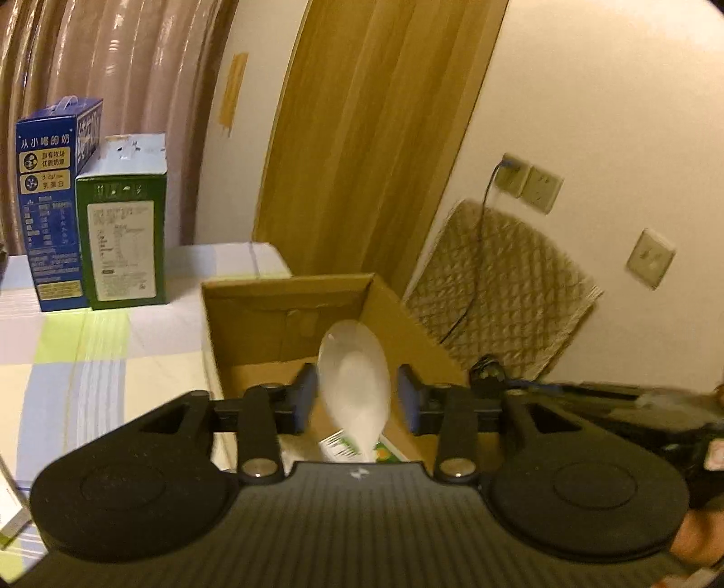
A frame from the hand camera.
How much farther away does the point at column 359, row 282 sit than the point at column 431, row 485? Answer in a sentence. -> The camera's distance to the point at column 359, row 282 is greater than its distance to the point at column 431, row 485 by 35.5 cm.
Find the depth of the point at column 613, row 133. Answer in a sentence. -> The distance between the lens and the point at column 613, row 133 is 48.9 cm.
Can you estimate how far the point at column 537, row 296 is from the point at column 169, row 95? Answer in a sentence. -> The direct distance between the point at column 169, row 95 and the point at column 537, row 296 works out to 136.0 cm.
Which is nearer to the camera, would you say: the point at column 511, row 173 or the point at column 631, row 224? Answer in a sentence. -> Of the point at column 631, row 224 and the point at column 511, row 173, the one nearer the lens is the point at column 631, row 224.
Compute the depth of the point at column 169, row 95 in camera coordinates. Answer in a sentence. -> Along the camera's viewing axis, the point at column 169, row 95 is 97.2 cm out.
